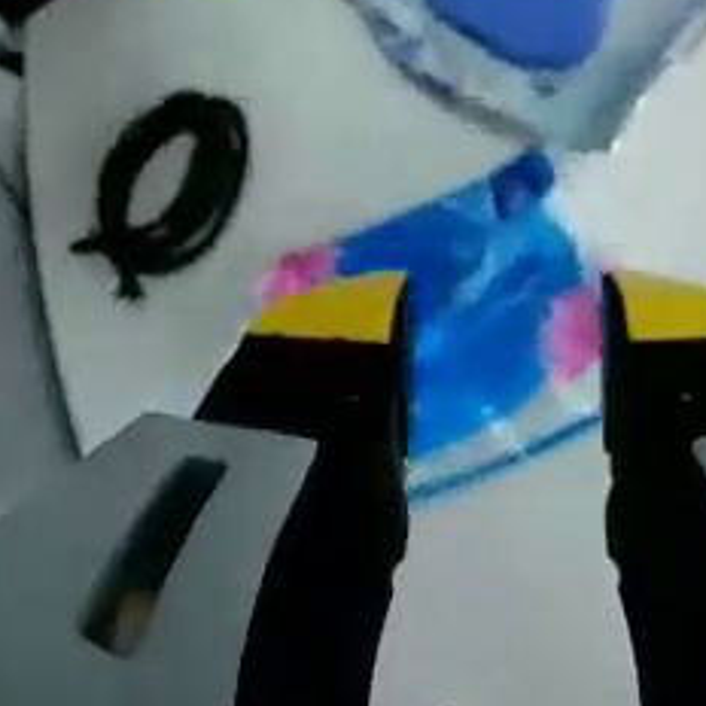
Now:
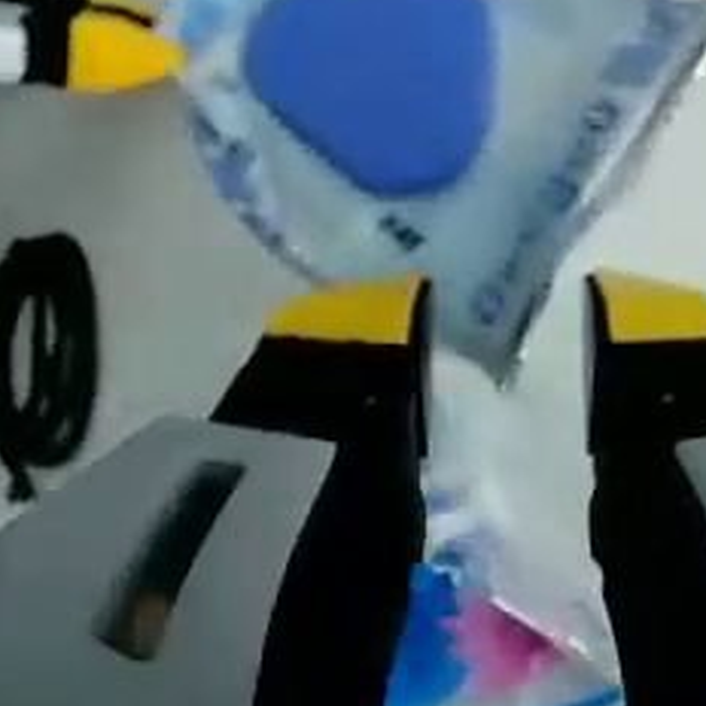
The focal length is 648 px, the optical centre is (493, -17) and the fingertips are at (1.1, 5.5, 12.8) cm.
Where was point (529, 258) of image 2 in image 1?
[620, 104]
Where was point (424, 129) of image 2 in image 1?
[558, 30]
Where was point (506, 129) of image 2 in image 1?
[614, 35]
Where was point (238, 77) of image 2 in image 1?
out of view
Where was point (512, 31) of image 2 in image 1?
out of view
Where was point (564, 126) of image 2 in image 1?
[652, 33]
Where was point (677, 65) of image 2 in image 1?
out of view
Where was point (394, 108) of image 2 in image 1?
[536, 17]
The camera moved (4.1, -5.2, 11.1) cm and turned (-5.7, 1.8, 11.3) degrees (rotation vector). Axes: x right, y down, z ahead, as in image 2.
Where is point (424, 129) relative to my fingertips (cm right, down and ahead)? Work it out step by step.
Match in image 1: (558, 30)
Lens distortion: small
Without the rotation = (558, 30) rotated by (5.7, -1.8, -11.3) degrees = (539, -46)
Disparity in y = -46 - 129 = -175 px
Pixels from centre = -46 - (-17) = -29 px
Depth = (focal length * move down - pixels from centre * move ahead) / disparity = (648 * (-5.2) - (-29) * 11.1) / (-175) = (-3369.6 - (-321.9)) / (-175) = -3047.7 / (-175) = 17.4 cm
Right of the camera = (x - centre x) * depth / focal length = (424 - 493) * 17.4 / 648 = -1.9 cm
Down from the camera = (y - centre y) * depth / focal length = (129 - (-17)) * 17.4 / 648 = 3.9 cm
Offset = (right, down, depth) - fingertips = (-1.9, 3.9, 17.4) - (1.1, 5.5, 12.8) = (-3.0, -1.6, 4.6) cm
If I closed now, would that point be between the fingertips? no
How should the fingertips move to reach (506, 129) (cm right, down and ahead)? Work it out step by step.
Match in image 1: (614, 35)
Lens distortion: small
Without the rotation = (614, 35) rotated by (5.7, -1.8, -11.3) degrees = (594, -52)
Disparity in y = -52 - 129 = -181 px
Pixels from centre = -52 - (-17) = -35 px
Depth = (focal length * move down - pixels from centre * move ahead) / disparity = (648 * (-5.2) - (-35) * 11.1) / (-181) = (-3369.6 - (-388.5)) / (-181) = -2981.1 / (-181) = 16.5 cm
Right of the camera = (x - centre x) * depth / focal length = (506 - 493) * 16.5 / 648 = 0.3 cm
Down from the camera = (y - centre y) * depth / focal length = (129 - (-17)) * 16.5 / 648 = 3.7 cm
Offset = (right, down, depth) - fingertips = (0.3, 3.7, 16.5) - (1.1, 5.5, 12.8) = (-0.8, -1.8, 3.7) cm
If I closed now, would that point be between the fingertips? no
